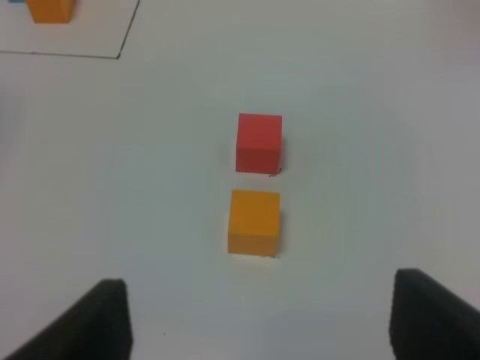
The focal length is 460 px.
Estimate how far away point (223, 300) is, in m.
0.370
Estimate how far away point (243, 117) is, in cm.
42.6
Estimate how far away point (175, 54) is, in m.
0.532
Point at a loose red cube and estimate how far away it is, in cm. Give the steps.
Location: (260, 142)
Edges: (258, 173), (260, 114)
Size in pixels = √((260 − 258)² + (173 − 114)²) = 59 px
Real size ≈ 5.6 cm
Distance from the camera = focal length × real size ÷ size in pixels = 460 × 5.6 ÷ 59 = 43.7 cm
